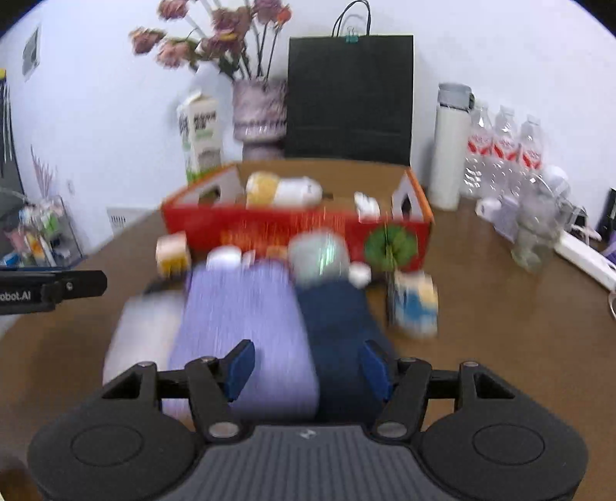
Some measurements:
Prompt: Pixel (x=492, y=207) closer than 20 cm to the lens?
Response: No

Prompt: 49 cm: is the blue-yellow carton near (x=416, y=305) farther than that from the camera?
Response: No

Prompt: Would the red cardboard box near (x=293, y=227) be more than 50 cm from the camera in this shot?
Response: No

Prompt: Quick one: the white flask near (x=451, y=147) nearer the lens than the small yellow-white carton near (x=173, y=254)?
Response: No

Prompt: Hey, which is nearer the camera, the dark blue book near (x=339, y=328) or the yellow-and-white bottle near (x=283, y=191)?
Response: The dark blue book

